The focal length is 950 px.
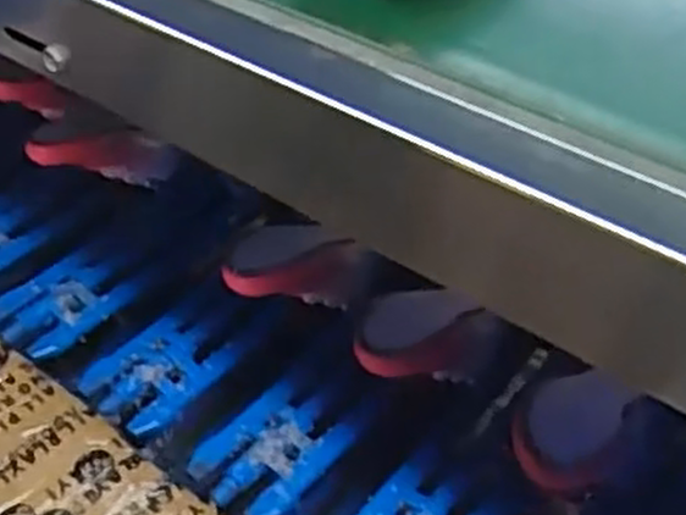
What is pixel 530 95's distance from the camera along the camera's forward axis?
1.482 feet

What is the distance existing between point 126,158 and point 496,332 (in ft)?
1.390

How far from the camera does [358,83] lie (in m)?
0.460

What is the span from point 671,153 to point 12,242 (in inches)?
28.87

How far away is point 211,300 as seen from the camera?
899mm

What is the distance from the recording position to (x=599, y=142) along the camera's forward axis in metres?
0.424

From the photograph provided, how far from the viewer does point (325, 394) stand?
851 millimetres

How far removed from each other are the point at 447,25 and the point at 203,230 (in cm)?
51.9

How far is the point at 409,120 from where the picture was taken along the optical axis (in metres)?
0.436

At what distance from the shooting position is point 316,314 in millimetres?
878

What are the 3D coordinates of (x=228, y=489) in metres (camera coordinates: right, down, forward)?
(-0.093, 0.188, 0.755)

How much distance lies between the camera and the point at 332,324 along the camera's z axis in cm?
88.4

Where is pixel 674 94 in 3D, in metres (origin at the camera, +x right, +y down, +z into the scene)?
(0.150, -0.074, 0.444)

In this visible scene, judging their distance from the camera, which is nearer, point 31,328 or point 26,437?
point 26,437

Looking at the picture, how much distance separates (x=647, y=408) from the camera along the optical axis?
0.755 metres

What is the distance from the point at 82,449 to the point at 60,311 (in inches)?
7.70

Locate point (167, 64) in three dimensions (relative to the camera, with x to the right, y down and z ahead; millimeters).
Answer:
(-94, -103, 504)

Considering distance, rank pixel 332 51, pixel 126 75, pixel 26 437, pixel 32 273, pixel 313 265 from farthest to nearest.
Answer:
pixel 32 273 → pixel 313 265 → pixel 26 437 → pixel 126 75 → pixel 332 51

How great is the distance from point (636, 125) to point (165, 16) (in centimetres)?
24.5

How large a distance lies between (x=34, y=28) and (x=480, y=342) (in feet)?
1.474

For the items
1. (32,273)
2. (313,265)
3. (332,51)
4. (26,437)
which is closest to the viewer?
(332,51)

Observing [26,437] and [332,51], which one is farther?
[26,437]
